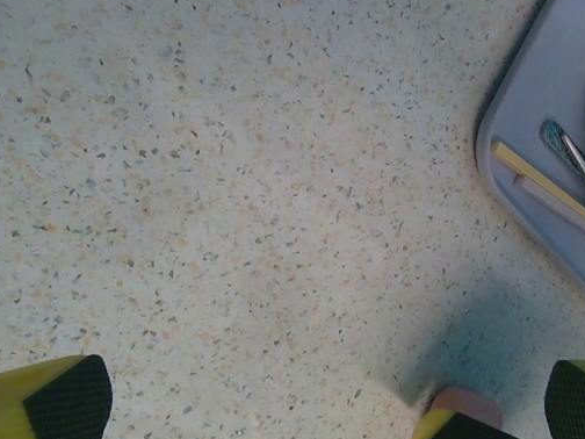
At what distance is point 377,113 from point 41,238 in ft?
0.516

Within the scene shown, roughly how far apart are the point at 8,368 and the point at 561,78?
0.331 meters

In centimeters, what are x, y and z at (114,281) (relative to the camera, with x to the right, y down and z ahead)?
(-7.0, 2.4, 18.2)

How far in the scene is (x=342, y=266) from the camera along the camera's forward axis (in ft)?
0.758

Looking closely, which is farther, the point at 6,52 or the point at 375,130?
the point at 375,130

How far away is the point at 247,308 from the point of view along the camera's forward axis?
211 mm

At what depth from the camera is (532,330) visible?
31.8cm

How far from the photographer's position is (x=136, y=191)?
0.180 m

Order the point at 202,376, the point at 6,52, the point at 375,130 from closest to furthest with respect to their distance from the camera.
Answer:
1. the point at 6,52
2. the point at 202,376
3. the point at 375,130

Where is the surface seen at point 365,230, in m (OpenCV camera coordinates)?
(0.038, 0.006, 0.234)

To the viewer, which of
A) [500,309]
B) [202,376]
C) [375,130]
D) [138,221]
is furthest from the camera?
[500,309]

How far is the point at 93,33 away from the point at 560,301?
0.343 m

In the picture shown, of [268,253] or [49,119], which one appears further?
[268,253]

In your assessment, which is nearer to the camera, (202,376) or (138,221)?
(138,221)

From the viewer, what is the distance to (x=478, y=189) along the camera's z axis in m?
0.268

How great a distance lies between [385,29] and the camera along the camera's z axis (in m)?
0.219

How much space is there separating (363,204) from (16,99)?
0.153 meters

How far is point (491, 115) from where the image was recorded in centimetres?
24.5

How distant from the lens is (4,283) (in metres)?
0.166

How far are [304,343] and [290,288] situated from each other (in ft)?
0.102

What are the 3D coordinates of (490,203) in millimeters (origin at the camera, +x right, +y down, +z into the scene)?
(124, -10, 275)

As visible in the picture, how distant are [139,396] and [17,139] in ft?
0.368

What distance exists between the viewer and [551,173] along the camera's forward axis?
29.0 cm
